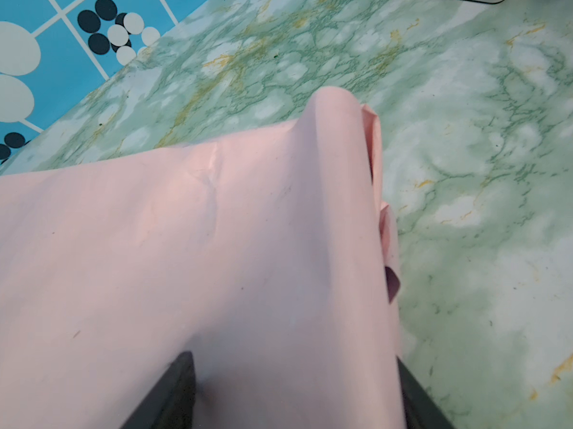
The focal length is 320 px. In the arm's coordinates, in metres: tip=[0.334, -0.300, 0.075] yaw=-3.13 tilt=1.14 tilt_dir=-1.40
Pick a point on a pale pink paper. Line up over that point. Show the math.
Pale pink paper: at (219, 248)
Spot straight below the gripper: (282, 370)
Error right in the picture ≈ -0.022 m
Error up in the picture ≈ 0.037 m
Picture right, in the arm's axes = (cos(yaw), sin(yaw)) = (cos(-3.13), sin(-3.13)) = (-1.000, -0.012)
Picture up, in the arm's axes = (-sin(yaw), cos(yaw)) = (0.012, -1.000)
Move = error right × picture right + error up × picture up = -0.022 × (-1.000, -0.012) + 0.037 × (0.012, -1.000) = (0.022, -0.037) m
New position = tip + move = (0.334, -0.300) + (0.022, -0.037) = (0.356, -0.337) m
Length of the move = √(0.022² + (-0.037)²) = 0.043 m
Lined up already (within 0.02 m)? 0.043 ≥ 0.02, so no
